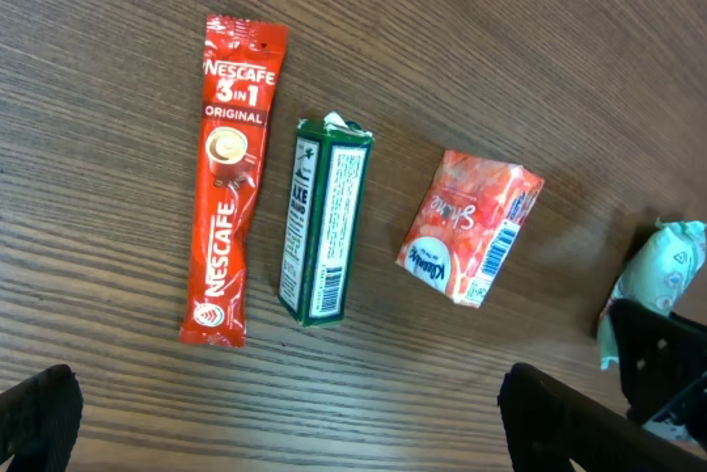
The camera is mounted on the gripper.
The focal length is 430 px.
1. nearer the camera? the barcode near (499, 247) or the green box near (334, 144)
The nearer to the camera, of the barcode near (499, 247) and the green box near (334, 144), is the green box.
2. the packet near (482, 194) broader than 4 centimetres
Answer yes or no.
Yes.
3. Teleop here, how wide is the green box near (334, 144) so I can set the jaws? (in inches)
Edge to edge, the green box near (334, 144) spans 1.3 inches.
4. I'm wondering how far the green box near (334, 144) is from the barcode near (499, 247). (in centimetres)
A string stretched from the barcode near (499, 247) to the green box near (334, 144) would measure 10.2 centimetres.
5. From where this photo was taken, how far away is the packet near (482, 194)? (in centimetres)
In camera coordinates, the packet near (482, 194) has a depth of 21.4 centimetres.
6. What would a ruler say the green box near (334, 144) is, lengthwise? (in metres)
At full length, the green box near (334, 144) measures close to 0.100 metres.
